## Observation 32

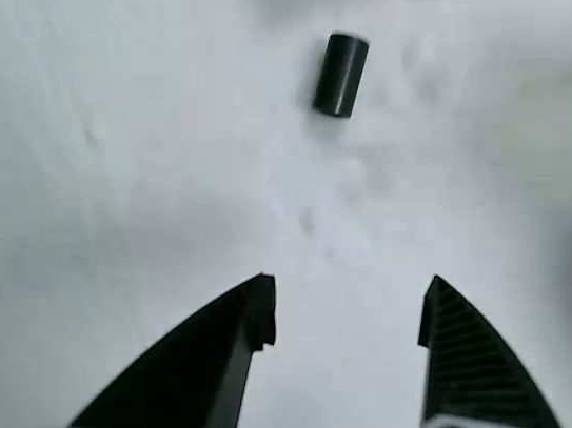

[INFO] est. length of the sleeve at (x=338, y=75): 1.4in
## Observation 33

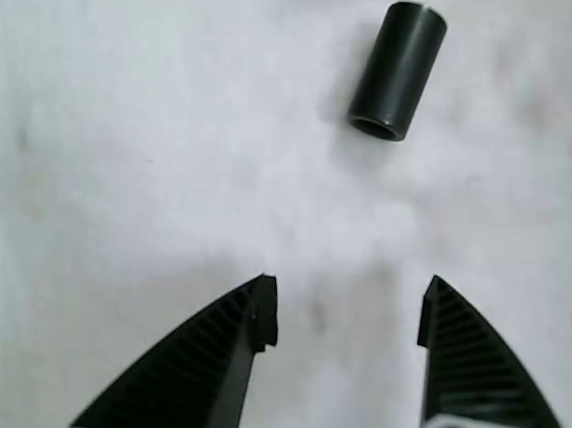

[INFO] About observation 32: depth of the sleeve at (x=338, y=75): 8.4in
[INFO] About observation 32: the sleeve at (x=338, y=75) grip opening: 0.7in
